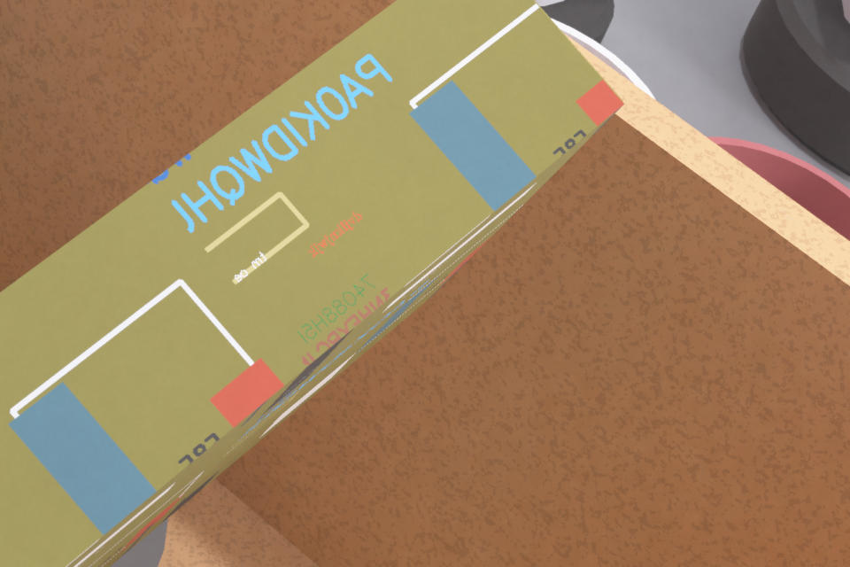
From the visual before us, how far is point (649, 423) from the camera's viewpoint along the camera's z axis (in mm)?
487

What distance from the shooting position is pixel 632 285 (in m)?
0.474

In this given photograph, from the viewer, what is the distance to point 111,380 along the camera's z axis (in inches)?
12.54

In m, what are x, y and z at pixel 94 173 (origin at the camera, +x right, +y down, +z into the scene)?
(-0.083, -0.028, 0.559)

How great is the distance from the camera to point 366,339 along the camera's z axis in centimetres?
39.6

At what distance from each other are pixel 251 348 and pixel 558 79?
0.072m

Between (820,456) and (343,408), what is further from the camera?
(343,408)

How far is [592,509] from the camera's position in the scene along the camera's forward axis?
0.507m

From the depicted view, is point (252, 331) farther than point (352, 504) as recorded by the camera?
No

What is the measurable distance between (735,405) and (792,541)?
3.3 cm

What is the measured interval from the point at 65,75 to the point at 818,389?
0.679 ft

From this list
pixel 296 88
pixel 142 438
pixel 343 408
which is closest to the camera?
pixel 142 438

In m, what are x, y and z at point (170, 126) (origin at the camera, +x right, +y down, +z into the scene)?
(-0.061, -0.038, 0.537)

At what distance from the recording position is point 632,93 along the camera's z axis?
46.7 centimetres

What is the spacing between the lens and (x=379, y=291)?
338 millimetres

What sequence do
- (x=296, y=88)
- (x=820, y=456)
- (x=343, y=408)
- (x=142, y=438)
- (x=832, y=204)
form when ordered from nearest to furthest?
(x=142, y=438)
(x=296, y=88)
(x=820, y=456)
(x=343, y=408)
(x=832, y=204)

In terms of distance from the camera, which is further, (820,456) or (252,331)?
(820,456)

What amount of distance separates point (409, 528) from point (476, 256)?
3.26 inches

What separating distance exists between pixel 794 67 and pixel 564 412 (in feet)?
1.032

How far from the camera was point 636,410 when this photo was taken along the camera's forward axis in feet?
1.600

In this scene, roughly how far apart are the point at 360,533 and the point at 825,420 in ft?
0.466

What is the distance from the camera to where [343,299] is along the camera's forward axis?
13.20 inches

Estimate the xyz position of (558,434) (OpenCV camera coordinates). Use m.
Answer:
(0.030, 0.034, 0.504)
